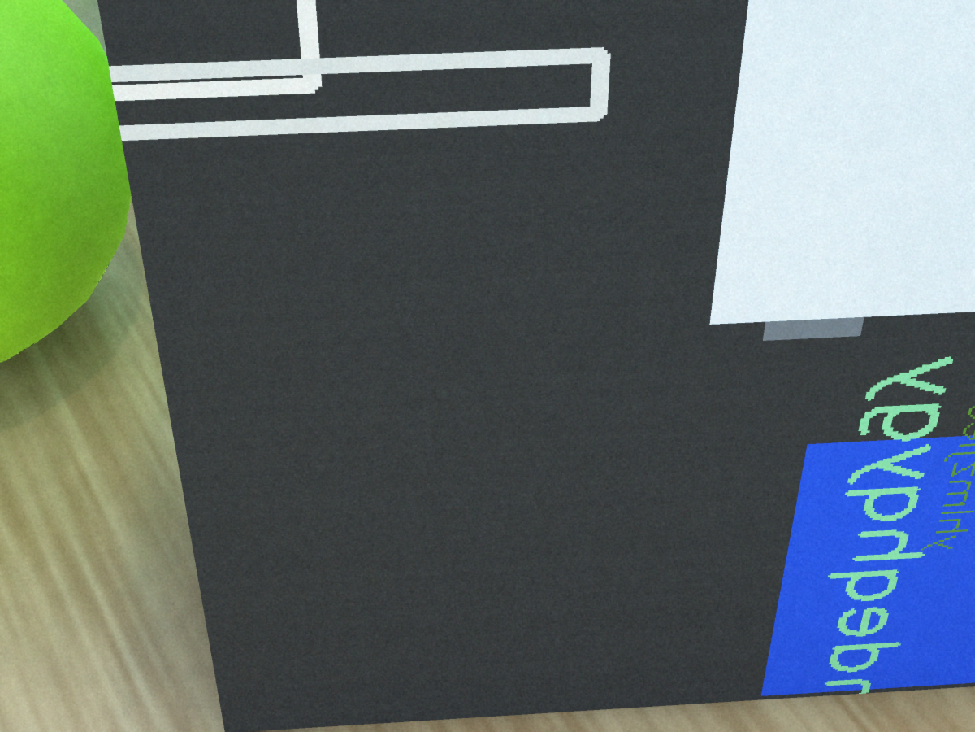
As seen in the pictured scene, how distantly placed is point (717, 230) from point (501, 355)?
1.18 inches

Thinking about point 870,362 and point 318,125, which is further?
point 870,362

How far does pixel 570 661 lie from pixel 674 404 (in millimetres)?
51

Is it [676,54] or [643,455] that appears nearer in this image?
[676,54]

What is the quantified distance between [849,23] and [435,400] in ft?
0.219

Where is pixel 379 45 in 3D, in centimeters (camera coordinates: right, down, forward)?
(-1.1, -3.3, 16.7)

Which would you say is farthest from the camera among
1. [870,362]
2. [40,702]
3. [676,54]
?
[40,702]

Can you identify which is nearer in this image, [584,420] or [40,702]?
[584,420]

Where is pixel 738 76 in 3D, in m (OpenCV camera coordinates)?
(0.027, -0.031, 0.173)

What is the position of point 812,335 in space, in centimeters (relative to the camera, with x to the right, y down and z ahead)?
(3.9, -0.4, 19.8)

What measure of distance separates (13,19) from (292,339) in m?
0.107

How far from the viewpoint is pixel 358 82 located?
170 millimetres

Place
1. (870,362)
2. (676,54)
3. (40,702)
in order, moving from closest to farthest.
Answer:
(676,54) → (870,362) → (40,702)

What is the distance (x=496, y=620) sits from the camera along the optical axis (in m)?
0.229

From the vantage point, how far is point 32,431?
29.0cm

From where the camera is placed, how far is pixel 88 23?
373mm

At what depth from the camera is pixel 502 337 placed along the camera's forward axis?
19.4cm

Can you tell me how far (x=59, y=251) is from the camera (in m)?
0.272

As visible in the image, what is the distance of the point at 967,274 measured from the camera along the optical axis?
0.193m

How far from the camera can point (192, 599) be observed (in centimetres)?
26.1

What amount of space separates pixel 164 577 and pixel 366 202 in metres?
0.107

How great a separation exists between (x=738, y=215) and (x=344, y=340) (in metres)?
0.048

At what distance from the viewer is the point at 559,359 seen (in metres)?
0.197
